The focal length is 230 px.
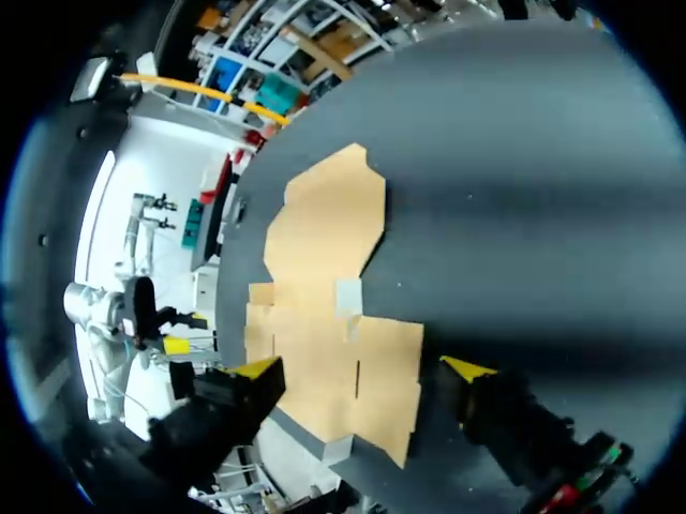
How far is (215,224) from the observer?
1.160m

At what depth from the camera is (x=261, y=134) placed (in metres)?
2.638

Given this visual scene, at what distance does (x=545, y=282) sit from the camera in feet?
0.388

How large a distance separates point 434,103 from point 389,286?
21.9cm

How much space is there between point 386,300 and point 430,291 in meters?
0.046

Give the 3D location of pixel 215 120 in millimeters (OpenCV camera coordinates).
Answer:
(-2127, -2313, 2226)

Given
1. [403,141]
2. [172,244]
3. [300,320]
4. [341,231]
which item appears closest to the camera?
[403,141]

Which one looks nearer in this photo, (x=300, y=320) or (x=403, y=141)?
(x=403, y=141)

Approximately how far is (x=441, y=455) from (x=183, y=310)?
10.194 ft

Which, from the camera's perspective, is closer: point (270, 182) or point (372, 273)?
point (372, 273)

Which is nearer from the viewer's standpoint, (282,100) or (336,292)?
(336,292)

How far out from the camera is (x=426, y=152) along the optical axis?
0.198 metres

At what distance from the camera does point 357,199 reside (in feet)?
0.832

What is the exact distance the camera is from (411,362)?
182 mm

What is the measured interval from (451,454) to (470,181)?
0.790 ft

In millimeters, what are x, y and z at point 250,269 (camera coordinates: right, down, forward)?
(-244, -14, 464)

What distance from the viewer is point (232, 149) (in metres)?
2.663

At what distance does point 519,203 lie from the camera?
135 mm

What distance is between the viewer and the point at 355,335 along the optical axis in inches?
9.05

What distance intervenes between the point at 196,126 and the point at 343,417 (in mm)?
3697

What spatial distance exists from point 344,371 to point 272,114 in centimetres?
117.1

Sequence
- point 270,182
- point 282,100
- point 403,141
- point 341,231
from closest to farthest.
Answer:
point 403,141
point 341,231
point 270,182
point 282,100

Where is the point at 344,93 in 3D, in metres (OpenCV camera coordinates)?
(-0.027, -0.345, 0.322)
